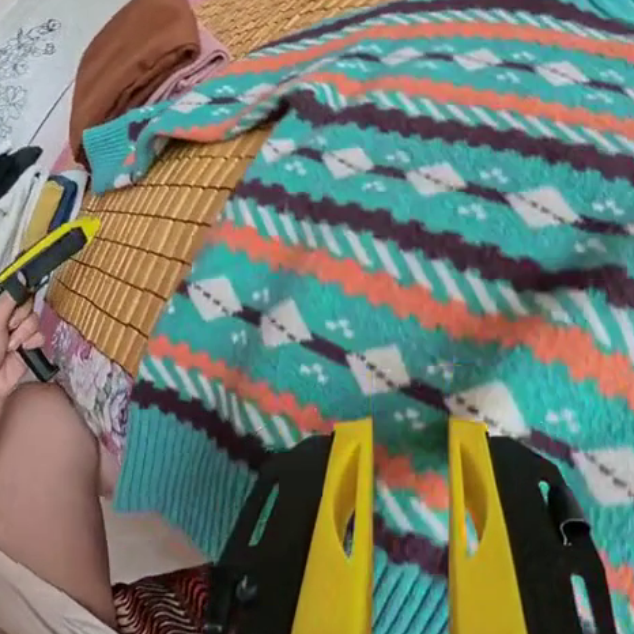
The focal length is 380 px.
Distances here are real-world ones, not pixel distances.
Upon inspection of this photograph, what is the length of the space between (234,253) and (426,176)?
139 millimetres

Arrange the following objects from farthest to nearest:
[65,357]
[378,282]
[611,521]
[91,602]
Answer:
[65,357], [91,602], [378,282], [611,521]

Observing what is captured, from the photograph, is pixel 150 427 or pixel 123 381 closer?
pixel 150 427

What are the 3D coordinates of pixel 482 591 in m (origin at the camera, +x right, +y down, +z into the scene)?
(0.029, 0.049, 0.052)

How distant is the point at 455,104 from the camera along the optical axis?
0.252 m

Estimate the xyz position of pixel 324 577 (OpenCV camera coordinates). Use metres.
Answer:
(-0.001, 0.049, 0.062)

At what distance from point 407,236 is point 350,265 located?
3.8cm

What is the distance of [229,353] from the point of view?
259 mm

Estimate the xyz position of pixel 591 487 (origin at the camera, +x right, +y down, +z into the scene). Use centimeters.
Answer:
(11.9, 7.0, 12.5)

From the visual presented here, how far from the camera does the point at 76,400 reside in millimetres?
427

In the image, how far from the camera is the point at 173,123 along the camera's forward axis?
1.363 ft

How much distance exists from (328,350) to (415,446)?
3.05 inches

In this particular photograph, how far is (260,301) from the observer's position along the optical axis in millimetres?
259

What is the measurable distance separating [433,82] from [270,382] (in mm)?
253

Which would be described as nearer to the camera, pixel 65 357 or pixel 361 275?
pixel 361 275

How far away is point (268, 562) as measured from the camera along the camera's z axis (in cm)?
6.8

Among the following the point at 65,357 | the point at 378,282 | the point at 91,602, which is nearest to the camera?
the point at 378,282

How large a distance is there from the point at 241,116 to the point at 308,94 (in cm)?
9.7

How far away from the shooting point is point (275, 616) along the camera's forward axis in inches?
2.19

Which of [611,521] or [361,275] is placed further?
[361,275]

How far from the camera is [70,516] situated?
35.0cm

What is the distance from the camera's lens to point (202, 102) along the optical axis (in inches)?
15.96

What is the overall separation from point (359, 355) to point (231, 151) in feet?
0.920
